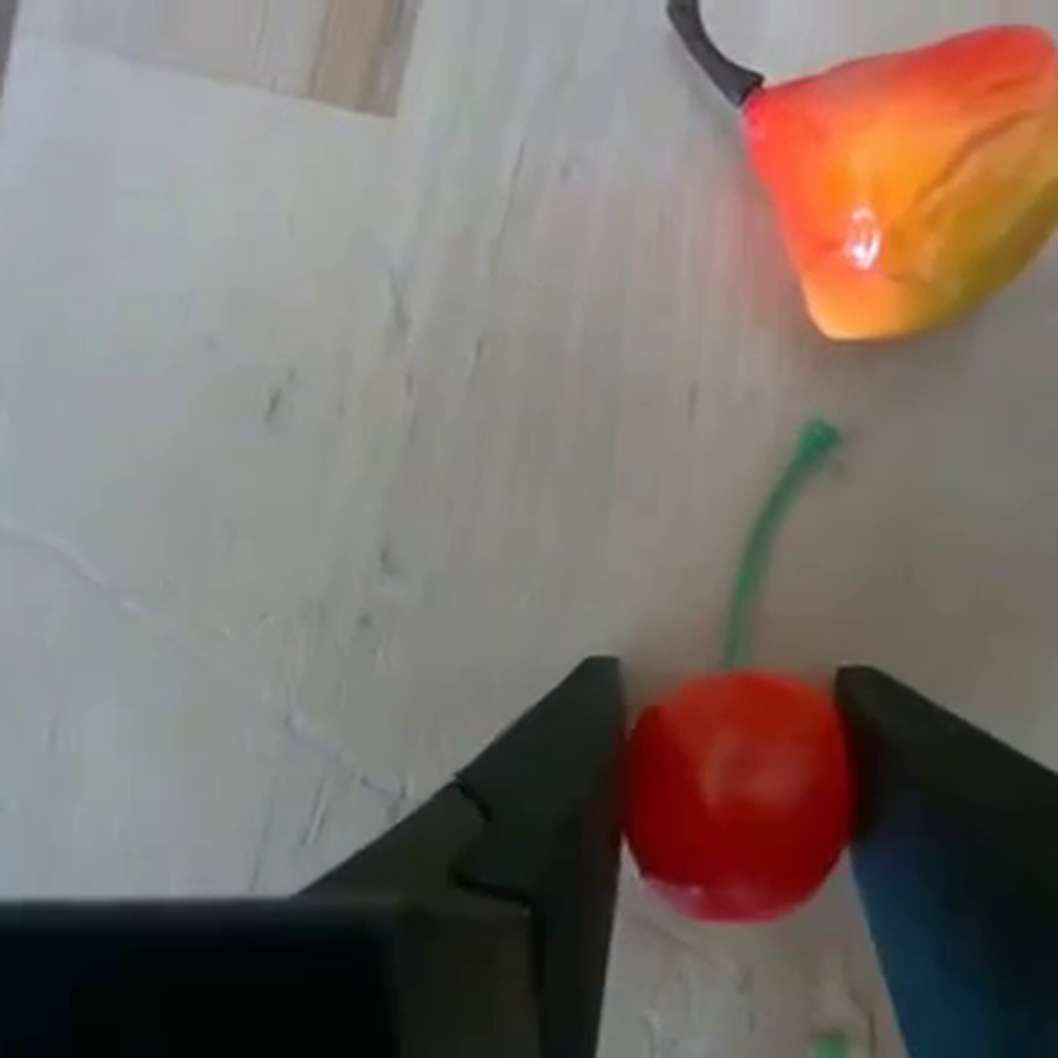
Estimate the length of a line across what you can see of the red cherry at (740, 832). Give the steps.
Real size: about 2.4 cm
Edge pixels: (740, 671), (740, 921)
Size in pixels = 921 - 671 = 250 px
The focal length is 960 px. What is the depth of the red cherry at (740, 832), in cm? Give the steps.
Distance = focal length * real size / size in pixels = 960 * 2.4 / 250 = 9.2 cm
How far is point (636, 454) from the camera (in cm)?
10.7
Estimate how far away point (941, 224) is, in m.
0.082
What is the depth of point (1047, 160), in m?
0.083
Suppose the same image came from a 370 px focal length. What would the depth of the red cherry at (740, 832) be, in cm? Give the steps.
Distance = focal length * real size / size in pixels = 370 * 2.4 / 250 = 3.6 cm
